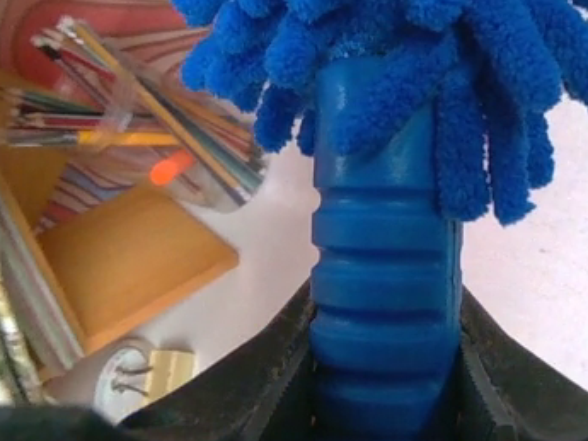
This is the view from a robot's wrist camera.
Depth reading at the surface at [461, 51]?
10.0 centimeters
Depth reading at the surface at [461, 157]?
10.3 centimeters
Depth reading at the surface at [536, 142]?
11.0 centimeters
